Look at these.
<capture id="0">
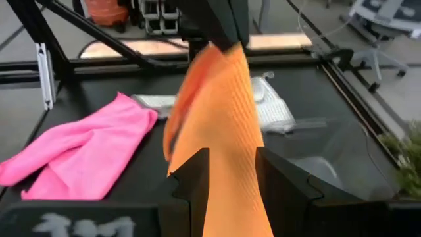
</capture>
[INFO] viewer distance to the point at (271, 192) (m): 0.083
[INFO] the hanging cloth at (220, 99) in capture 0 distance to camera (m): 0.109
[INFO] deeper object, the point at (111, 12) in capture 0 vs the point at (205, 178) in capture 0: point at (111, 12) in capture 0
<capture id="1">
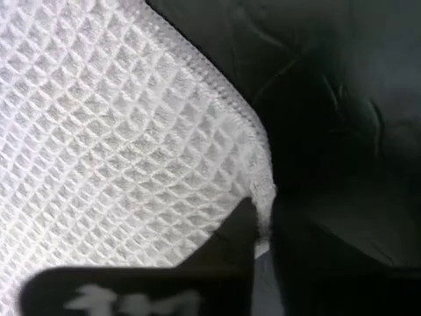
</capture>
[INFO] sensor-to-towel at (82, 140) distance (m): 0.111
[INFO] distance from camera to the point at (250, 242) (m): 0.068
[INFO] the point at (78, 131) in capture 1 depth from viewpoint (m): 0.111
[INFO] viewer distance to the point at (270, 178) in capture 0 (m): 0.084
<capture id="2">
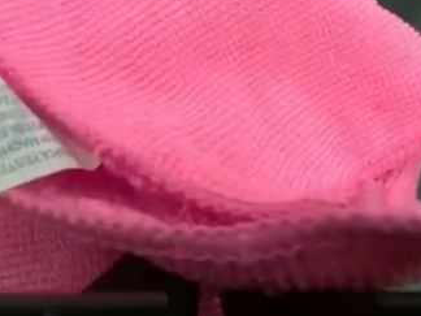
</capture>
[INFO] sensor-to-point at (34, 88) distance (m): 0.099
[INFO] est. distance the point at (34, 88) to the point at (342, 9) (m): 0.104
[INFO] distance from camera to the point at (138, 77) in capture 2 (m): 0.116
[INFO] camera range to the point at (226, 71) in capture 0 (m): 0.103
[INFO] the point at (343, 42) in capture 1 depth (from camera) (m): 0.079
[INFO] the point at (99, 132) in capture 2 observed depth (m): 0.102
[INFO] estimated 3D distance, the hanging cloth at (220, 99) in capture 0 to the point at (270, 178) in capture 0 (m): 0.045
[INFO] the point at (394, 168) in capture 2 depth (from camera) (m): 0.137
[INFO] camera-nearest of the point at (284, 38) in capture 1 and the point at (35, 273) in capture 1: point at (284, 38) in capture 1
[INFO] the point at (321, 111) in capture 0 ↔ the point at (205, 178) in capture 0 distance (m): 0.496
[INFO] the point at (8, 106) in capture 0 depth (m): 0.502
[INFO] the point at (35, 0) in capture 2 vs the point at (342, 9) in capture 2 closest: point at (35, 0) in capture 2
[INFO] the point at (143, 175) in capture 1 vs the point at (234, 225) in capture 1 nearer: point at (234, 225) in capture 1
